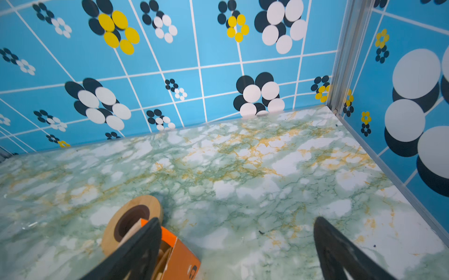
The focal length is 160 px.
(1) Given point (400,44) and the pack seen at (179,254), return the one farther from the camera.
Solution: point (400,44)
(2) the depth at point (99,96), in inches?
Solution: 18.8
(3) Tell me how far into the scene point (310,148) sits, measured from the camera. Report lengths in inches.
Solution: 14.2
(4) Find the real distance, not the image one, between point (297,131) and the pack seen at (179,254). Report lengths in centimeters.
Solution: 35.0
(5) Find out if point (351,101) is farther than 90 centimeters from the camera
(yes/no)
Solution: No.
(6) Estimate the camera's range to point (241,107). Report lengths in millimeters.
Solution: 512
